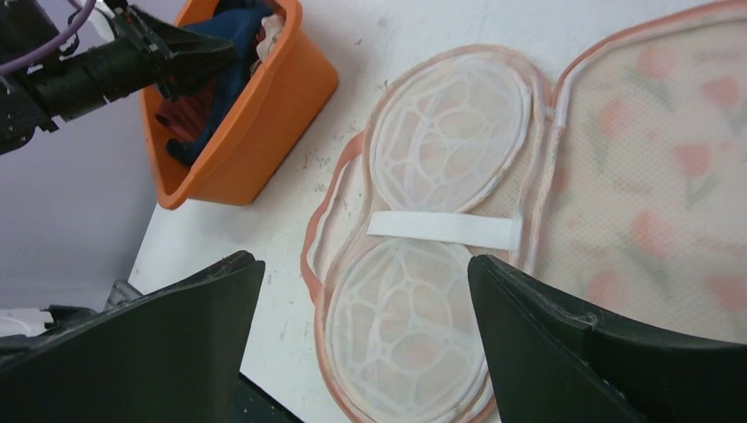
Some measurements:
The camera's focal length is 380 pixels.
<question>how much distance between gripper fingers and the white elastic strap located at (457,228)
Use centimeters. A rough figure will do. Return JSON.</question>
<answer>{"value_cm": 15}</answer>
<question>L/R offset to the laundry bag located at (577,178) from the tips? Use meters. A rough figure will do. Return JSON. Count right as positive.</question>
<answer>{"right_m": 0.15}</answer>
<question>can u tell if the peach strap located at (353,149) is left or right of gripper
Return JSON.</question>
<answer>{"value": "left"}</answer>
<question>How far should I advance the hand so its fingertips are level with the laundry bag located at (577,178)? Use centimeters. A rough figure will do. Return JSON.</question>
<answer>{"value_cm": 11}</answer>
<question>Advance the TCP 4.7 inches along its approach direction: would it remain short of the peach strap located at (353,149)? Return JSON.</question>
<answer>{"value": true}</answer>
